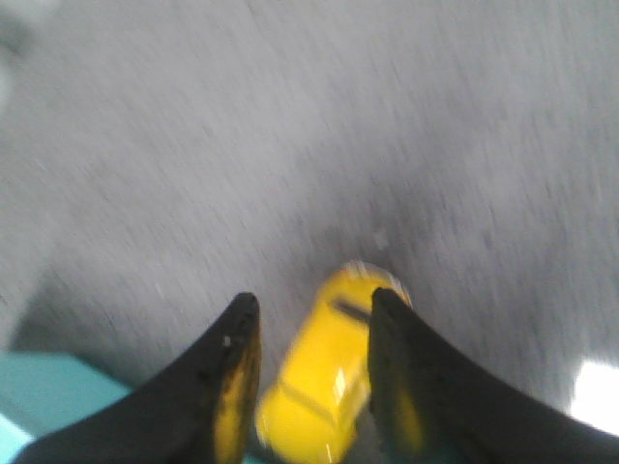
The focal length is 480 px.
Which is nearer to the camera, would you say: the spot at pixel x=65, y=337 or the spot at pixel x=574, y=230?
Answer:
the spot at pixel x=574, y=230
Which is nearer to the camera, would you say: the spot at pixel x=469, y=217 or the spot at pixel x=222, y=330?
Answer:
the spot at pixel x=222, y=330
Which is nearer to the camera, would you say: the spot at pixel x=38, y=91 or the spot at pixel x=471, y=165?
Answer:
the spot at pixel x=471, y=165
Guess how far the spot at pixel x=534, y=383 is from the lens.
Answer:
around 0.223 m
